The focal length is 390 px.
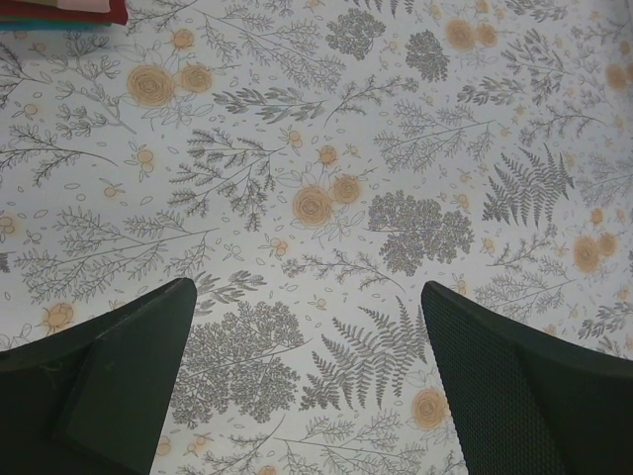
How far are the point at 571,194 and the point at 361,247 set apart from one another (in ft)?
1.000

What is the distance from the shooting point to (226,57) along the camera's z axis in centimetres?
36.8

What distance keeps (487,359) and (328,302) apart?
282mm

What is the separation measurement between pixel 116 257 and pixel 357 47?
0.321 m

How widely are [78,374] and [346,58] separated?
15.98 inches

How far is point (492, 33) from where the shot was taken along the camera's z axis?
47.6 centimetres

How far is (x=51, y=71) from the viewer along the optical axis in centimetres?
32.1

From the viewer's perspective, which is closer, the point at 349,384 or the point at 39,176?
the point at 39,176

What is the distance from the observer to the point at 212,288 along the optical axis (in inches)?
13.47

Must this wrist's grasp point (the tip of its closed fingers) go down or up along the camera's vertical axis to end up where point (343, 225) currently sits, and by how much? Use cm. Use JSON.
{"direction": "up", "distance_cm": 3.4}

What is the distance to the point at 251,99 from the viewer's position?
1.219 feet

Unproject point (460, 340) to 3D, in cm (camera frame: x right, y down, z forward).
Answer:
(4.4, 2.9, 11.1)

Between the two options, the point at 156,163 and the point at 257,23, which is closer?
the point at 156,163

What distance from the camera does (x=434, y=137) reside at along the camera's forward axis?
432mm

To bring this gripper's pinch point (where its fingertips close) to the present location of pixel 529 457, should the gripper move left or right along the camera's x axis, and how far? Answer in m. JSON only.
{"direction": "right", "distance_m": 0.046}

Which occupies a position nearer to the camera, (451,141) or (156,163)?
(156,163)

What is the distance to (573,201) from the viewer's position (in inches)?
19.20

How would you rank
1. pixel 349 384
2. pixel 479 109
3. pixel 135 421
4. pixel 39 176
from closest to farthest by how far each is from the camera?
pixel 135 421 → pixel 39 176 → pixel 349 384 → pixel 479 109

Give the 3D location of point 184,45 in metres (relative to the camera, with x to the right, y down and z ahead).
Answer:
(-0.115, -0.182, 0.357)

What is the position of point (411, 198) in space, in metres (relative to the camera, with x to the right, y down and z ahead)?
(0.110, -0.046, 0.415)

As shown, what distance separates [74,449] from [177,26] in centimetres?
37.7

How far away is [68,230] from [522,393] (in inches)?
13.26

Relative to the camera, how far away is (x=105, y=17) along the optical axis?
11.43 inches

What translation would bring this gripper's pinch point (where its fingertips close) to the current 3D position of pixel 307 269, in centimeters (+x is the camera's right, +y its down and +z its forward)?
(0.0, 0.9, 22.1)

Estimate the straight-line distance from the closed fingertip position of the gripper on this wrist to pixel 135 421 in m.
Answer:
0.072

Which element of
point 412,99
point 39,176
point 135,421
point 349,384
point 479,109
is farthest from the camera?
point 479,109

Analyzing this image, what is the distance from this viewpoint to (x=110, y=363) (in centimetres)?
9.0
